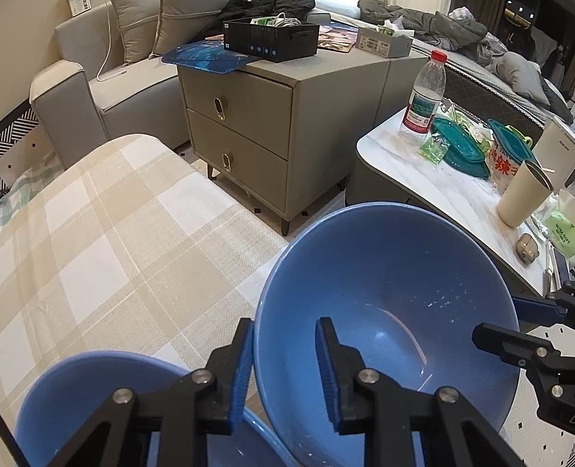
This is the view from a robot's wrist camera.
**Question:** What's the distance to the grey nightstand at 241,111 from the camera position? In centimetres, please. Just the number.
**Answer:** 53.2

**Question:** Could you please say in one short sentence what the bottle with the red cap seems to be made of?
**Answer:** It seems to be made of clear plastic.

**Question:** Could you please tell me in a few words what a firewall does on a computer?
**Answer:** Filters network traffic

**Question:** Looking at this photo, is the marble side table at 440,184 farther from the camera than the checked tablecloth at 92,237? (yes/no)
**Answer:** yes

**Question:** Is the camera more than 30 cm away from the sofa at 123,76? (yes/no)
**Answer:** yes

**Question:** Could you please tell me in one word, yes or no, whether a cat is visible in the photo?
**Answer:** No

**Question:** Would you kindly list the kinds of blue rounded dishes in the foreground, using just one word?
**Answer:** Bowls

**Question:** Between the spot at pixel 469,158 and the large blue bowl at 388,297, what's closest to the camera?
**Answer:** large blue bowl at 388,297

